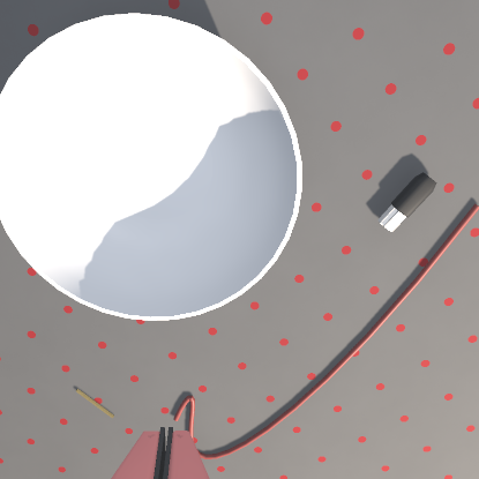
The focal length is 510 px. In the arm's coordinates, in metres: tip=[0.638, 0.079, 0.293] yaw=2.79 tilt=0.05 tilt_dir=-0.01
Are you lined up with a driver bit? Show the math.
Driver bit: pixel (95, 403)
Going straight down, the gripper lands at: (217, 164)
Gap right in the picture ~ -0.106 m
Gap up in the picture ~ -0.217 m
Picture right, in the arm's axes = (cos(yaw), sin(yaw)) = (cos(2.79), sin(2.79)) = (-0.939, 0.344)
Picture up, in the arm's axes = (-sin(yaw), cos(yaw)) = (-0.344, -0.939)
Move = gap right * picture right + gap up * picture up = -0.106 * (-0.939, 0.344) + (-0.217) * (-0.344, -0.939) = (0.174, 0.167) m
Target = tip + move = (0.638, 0.079) + (0.174, 0.167) = (0.812, 0.246) m
Distance to move = sqrt(0.174**2 + 0.167**2) = 0.241 m
Lined up (within 0.02 m)? 0.241 >= 0.02, so no
